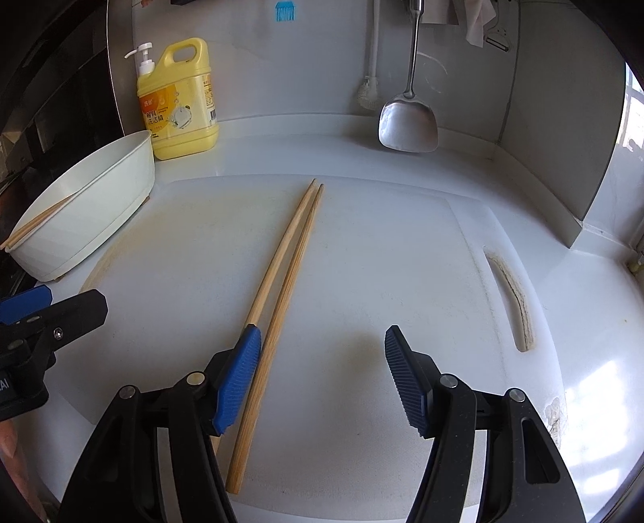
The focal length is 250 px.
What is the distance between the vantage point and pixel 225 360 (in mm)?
89

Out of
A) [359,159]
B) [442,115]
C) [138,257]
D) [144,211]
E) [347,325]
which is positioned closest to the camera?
[347,325]

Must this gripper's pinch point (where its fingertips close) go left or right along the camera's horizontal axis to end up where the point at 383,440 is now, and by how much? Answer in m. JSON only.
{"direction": "right", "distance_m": 0.026}

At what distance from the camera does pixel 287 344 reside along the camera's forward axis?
126 mm

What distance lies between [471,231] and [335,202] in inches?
5.03

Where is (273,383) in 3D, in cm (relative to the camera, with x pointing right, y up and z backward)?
(-2.4, -5.3, -11.2)

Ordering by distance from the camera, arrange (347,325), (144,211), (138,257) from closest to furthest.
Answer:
(347,325), (138,257), (144,211)

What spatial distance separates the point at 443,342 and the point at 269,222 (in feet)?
0.505

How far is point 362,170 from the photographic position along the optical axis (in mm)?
285

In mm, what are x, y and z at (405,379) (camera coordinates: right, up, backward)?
(31, -40, -85)

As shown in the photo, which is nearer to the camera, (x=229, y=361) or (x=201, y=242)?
(x=229, y=361)

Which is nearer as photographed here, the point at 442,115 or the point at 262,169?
the point at 262,169

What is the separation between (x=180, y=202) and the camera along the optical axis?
0.741 feet

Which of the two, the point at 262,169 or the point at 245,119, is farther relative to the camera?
the point at 245,119

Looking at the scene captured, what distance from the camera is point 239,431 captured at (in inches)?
3.67

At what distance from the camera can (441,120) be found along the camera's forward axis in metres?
0.360

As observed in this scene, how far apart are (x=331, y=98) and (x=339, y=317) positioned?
1.306 ft

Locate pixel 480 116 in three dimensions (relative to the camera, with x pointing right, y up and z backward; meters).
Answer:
(0.303, 0.306, -0.333)

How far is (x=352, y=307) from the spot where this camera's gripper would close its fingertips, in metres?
0.026

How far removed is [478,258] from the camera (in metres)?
0.173

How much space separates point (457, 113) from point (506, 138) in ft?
0.384

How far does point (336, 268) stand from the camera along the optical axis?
0.531ft

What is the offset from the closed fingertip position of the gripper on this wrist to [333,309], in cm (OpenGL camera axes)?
(0.4, 1.6, -1.2)

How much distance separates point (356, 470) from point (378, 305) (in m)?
0.092

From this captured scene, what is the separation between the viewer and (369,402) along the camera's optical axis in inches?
4.16

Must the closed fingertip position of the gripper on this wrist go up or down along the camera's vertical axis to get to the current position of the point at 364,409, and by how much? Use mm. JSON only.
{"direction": "down", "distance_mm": 27}

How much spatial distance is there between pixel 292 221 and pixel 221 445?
16.0cm
